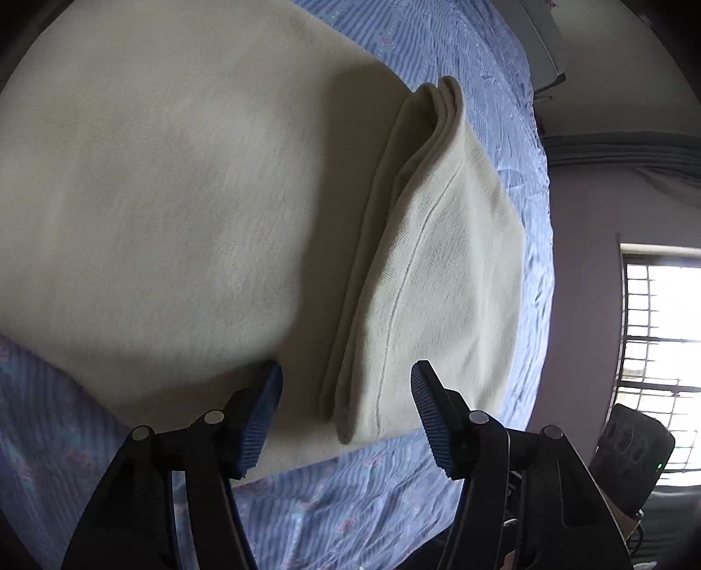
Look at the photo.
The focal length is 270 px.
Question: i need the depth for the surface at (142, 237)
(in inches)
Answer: The camera is 3 in from the surface at (142, 237).

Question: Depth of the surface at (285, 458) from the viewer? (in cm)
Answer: Roughly 12 cm.

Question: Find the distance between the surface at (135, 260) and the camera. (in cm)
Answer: Around 7 cm.

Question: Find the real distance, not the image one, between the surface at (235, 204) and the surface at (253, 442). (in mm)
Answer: I get 94 mm.

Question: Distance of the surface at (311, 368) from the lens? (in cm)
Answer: It's 13 cm away.

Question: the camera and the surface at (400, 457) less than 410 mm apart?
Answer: Yep.

